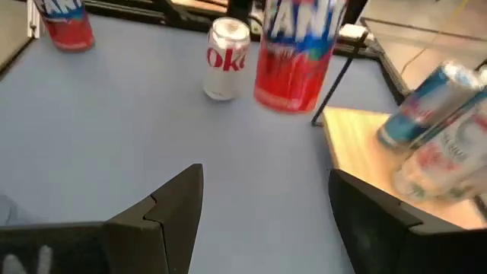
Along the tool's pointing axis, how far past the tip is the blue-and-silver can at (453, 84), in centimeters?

About 19.7 cm

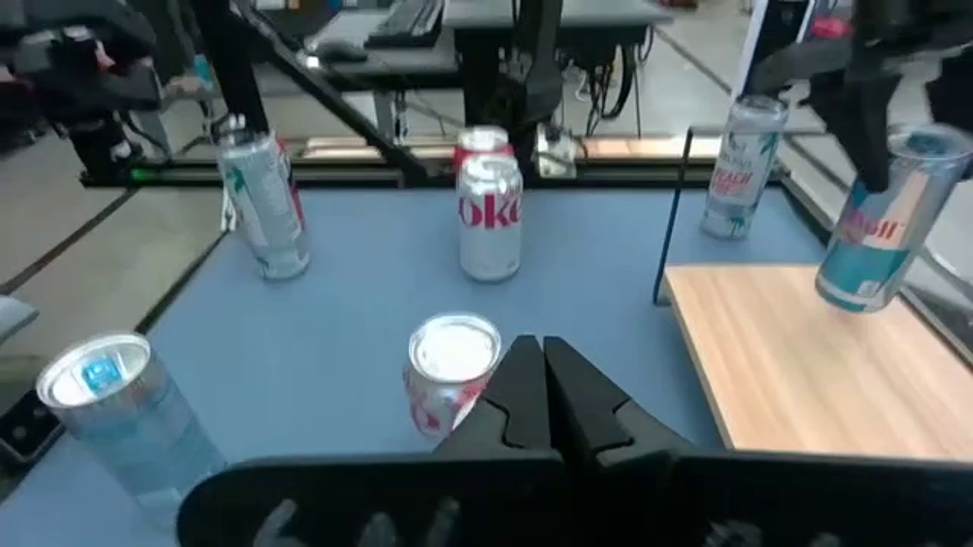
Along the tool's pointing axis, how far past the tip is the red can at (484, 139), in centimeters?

About 43.6 cm

